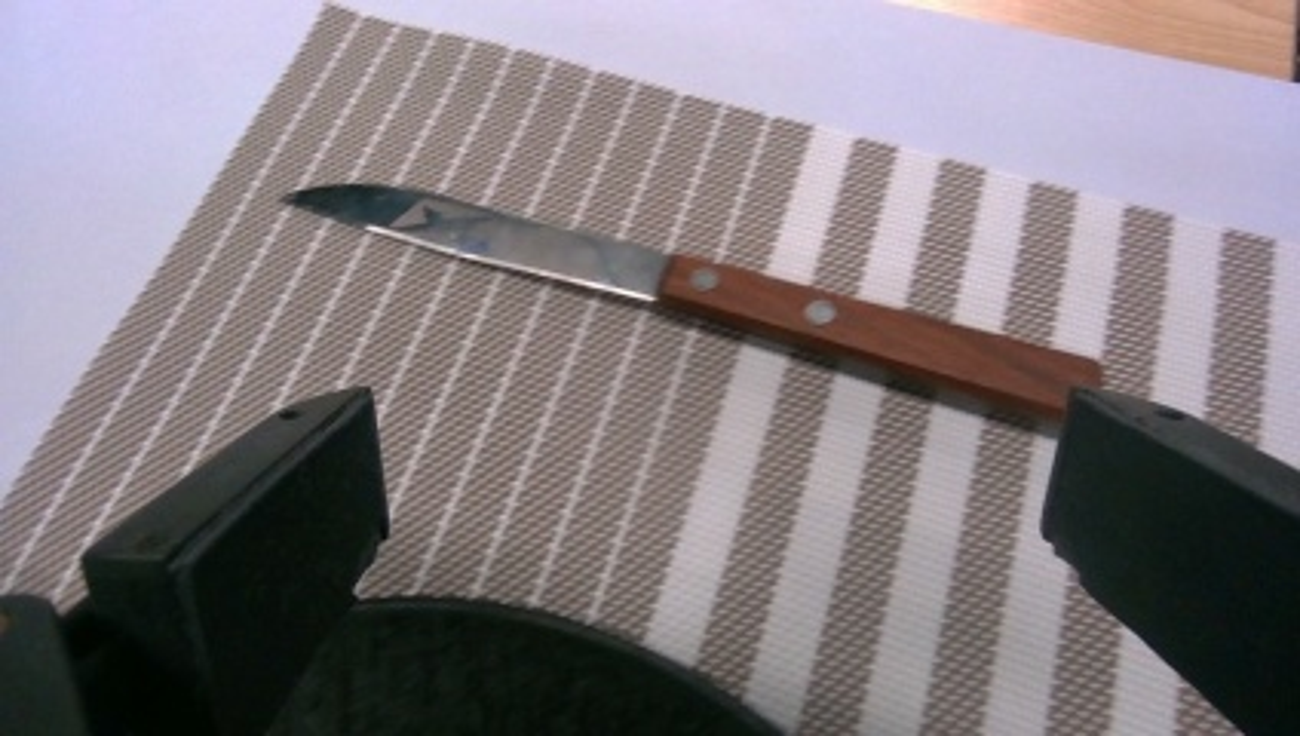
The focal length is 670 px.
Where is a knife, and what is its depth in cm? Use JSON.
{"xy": [1016, 375], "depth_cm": 14.2}
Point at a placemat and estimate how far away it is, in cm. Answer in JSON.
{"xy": [685, 486], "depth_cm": 14.7}
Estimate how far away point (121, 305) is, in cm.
17.0
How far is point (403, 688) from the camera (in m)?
0.120
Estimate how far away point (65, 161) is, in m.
0.187
